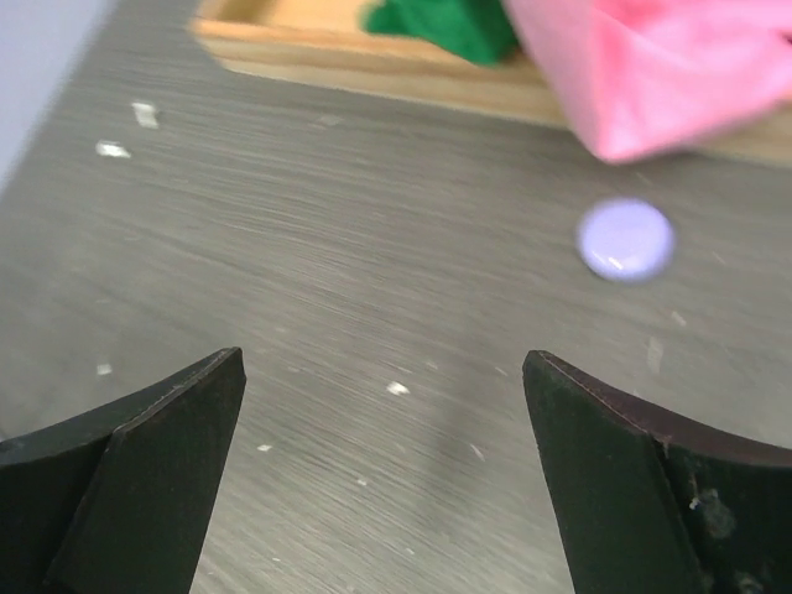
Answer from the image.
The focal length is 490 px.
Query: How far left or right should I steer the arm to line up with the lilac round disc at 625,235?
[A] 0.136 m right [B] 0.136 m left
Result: [A]
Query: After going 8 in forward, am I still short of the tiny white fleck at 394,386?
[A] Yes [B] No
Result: [B]
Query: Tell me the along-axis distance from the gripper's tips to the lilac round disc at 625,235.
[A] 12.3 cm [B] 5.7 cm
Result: [A]
